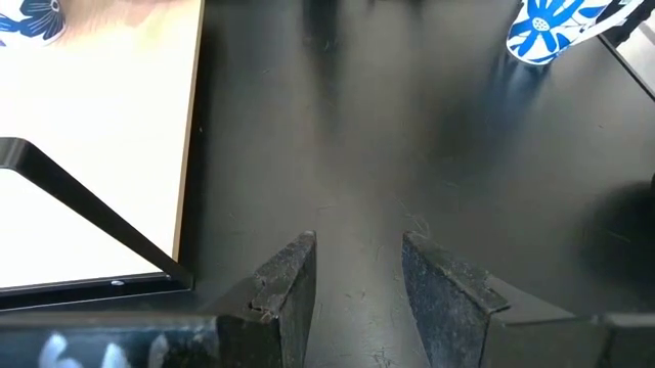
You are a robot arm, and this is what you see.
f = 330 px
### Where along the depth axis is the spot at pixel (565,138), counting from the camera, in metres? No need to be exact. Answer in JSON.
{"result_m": 0.35}

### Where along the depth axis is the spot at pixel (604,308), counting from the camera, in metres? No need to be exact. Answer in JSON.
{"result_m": 0.26}

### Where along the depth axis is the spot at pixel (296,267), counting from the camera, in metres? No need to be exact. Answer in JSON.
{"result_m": 0.08}

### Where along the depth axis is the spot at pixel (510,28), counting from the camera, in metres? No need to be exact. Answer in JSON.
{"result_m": 0.45}

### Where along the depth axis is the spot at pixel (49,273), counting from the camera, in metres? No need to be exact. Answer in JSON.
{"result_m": 0.20}

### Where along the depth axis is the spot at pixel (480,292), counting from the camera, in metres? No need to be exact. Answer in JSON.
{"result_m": 0.07}

